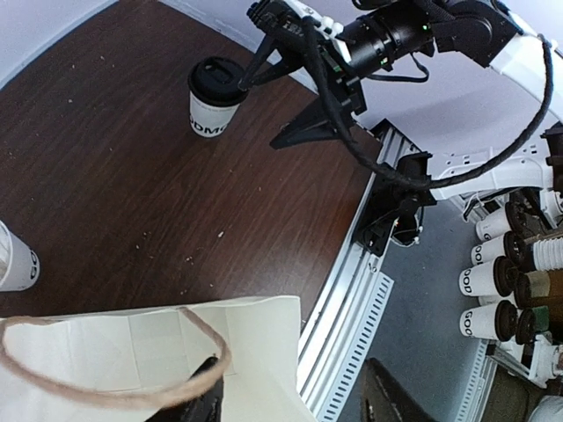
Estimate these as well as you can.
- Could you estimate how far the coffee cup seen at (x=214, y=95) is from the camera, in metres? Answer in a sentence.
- That's 0.360 meters.
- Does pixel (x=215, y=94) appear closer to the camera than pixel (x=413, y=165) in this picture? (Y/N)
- Y
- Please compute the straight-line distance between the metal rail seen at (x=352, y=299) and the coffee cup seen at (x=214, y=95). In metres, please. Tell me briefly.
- Estimated: 0.384 meters.
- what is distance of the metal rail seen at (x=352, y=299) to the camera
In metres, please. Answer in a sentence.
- I'd estimate 0.483 meters.
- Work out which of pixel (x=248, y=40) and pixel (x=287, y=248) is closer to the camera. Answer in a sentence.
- That would be pixel (x=287, y=248).
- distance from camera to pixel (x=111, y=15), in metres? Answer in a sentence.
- It's about 0.457 meters away.
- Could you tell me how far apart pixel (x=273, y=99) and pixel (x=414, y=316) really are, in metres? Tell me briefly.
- Close to 0.503 meters.
